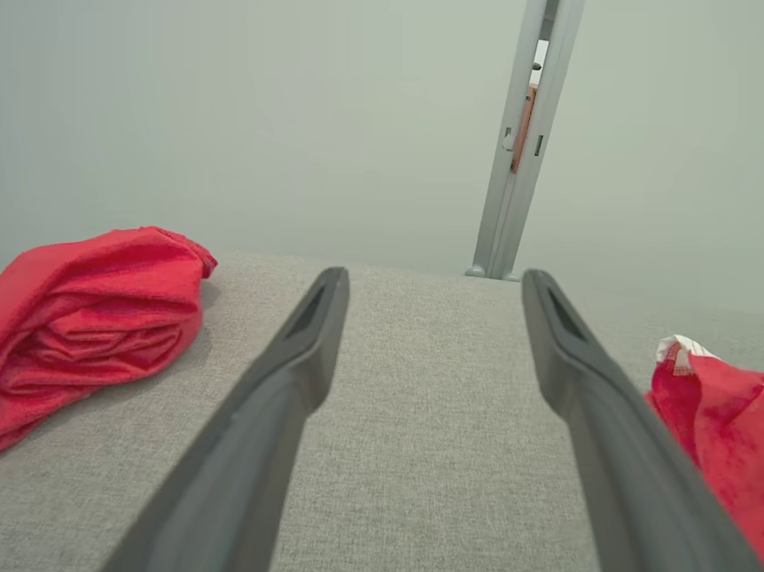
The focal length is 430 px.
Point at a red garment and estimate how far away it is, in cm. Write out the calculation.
Position in the image: (84, 320)
Edge pixels: (1, 274), (70, 402)
Size in the image = sqrt((70 - 1)**2 + (402 - 274)**2) = 145 px
Real size ~ 8.5 cm
Depth = focal length * real size / size in the image = 430 * 8.5 / 145 = 25.2 cm
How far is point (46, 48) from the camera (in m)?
0.643
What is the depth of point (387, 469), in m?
0.244
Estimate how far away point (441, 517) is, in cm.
22.4
